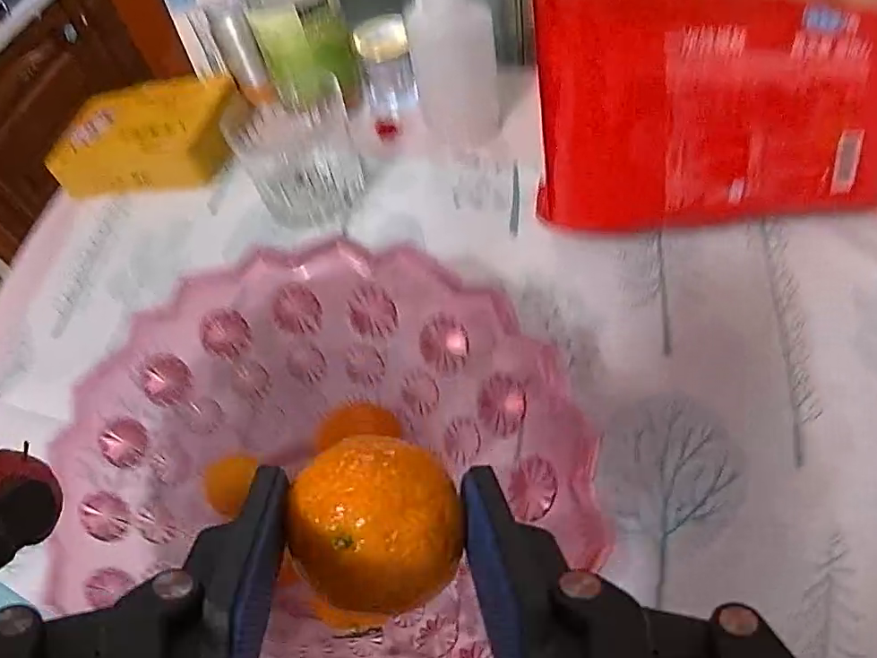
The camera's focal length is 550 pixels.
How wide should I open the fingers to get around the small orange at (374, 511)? 3.7cm
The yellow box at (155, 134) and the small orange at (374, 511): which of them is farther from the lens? the yellow box
